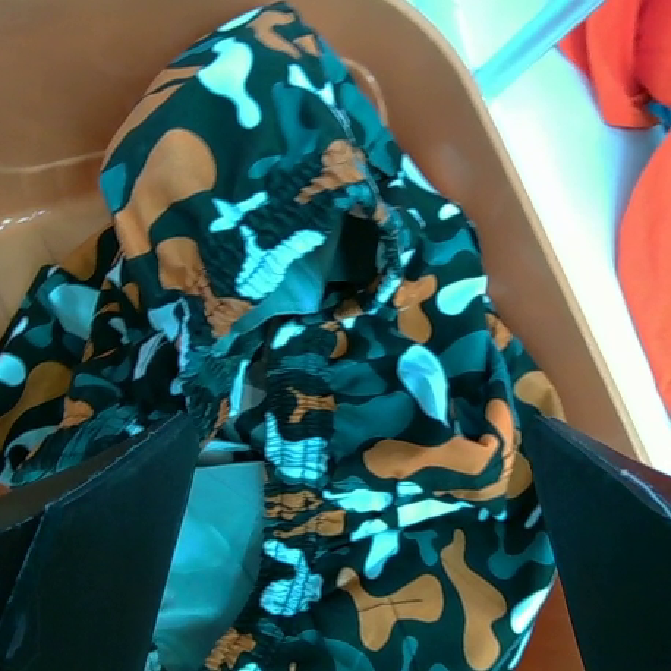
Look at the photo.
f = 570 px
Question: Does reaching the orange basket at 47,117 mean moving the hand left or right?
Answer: Should be left.

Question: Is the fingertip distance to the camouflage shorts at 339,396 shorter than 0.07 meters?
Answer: no

